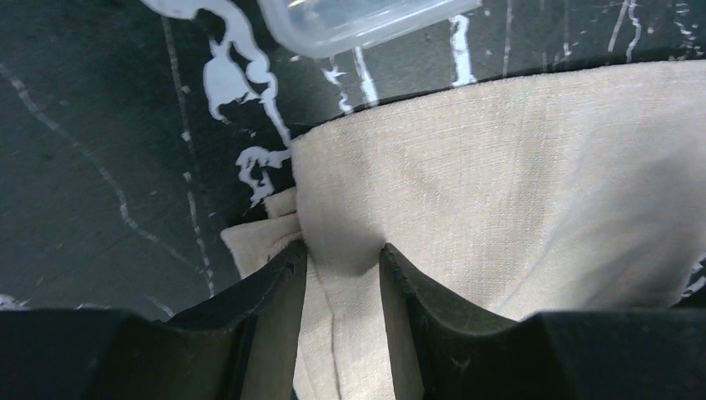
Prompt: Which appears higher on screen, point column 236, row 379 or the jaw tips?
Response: In the picture, the jaw tips appear higher than point column 236, row 379.

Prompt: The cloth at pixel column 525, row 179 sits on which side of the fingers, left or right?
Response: Easy: right.

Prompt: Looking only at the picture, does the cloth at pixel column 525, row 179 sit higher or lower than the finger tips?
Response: The cloth at pixel column 525, row 179 is higher in the picture.

